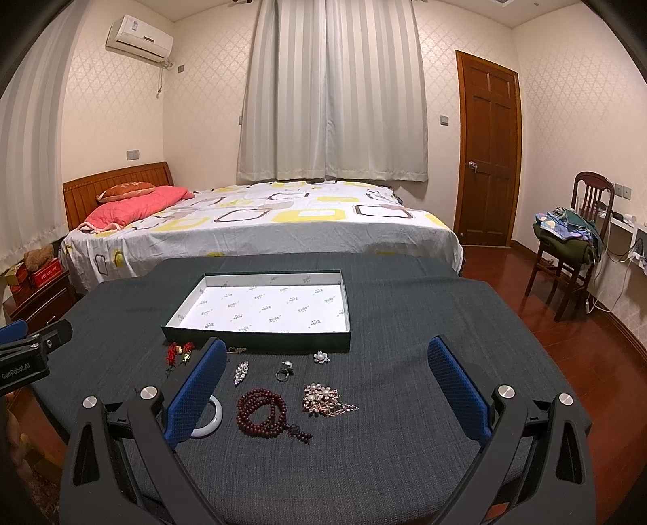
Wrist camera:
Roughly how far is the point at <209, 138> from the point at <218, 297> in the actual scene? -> roughly 83.7 inches
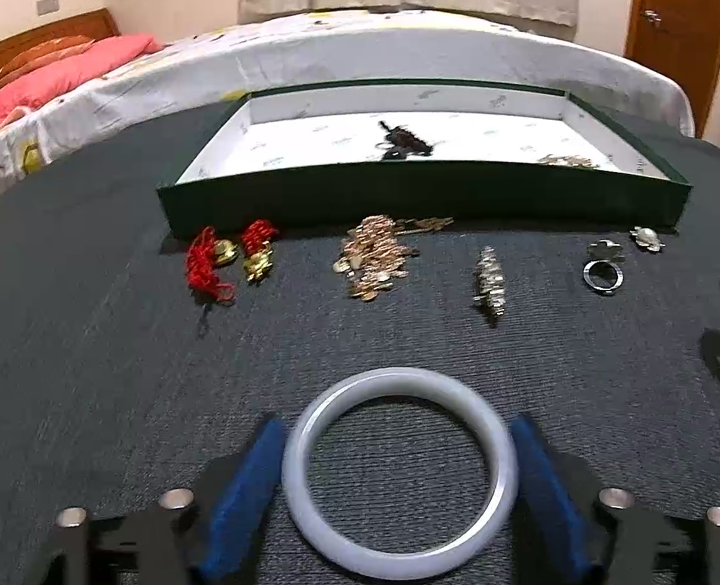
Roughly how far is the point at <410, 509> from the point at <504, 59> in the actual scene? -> roughly 25.7 inches
